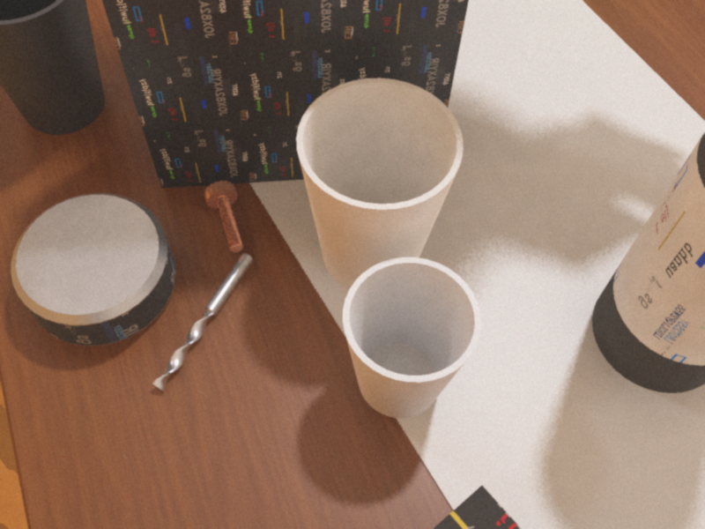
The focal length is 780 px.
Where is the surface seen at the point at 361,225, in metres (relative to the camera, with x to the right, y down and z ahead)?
(0.004, -0.019, 0.379)

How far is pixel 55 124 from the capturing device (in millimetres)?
504

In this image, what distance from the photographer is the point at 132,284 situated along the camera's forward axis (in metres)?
0.420

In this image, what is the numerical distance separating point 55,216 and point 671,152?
39.0 centimetres

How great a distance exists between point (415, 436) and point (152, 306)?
161 mm

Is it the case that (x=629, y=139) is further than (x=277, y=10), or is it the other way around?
(x=629, y=139)

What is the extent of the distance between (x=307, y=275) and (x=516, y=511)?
17.6cm

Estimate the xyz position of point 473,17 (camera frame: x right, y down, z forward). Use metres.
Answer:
(0.090, -0.183, 0.578)

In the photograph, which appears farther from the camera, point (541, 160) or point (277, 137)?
point (541, 160)

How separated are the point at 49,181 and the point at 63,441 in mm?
173

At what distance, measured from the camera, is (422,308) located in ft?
1.342

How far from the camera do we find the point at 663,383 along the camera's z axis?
1.387 feet

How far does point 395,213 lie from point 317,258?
0.114 metres

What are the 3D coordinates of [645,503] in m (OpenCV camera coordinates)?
(0.151, 0.123, 0.402)

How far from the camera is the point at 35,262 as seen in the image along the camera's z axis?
1.397 feet

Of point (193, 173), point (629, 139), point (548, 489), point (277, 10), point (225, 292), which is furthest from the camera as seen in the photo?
point (629, 139)

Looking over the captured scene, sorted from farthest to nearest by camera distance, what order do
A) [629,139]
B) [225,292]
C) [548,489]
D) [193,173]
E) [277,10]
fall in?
[629,139], [193,173], [225,292], [548,489], [277,10]

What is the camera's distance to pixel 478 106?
0.535 meters

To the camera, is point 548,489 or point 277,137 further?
point 277,137

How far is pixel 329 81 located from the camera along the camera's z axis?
1.391 ft

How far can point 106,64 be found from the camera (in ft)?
1.793

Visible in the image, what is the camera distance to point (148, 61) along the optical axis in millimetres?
399

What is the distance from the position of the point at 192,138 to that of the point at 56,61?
0.092 meters
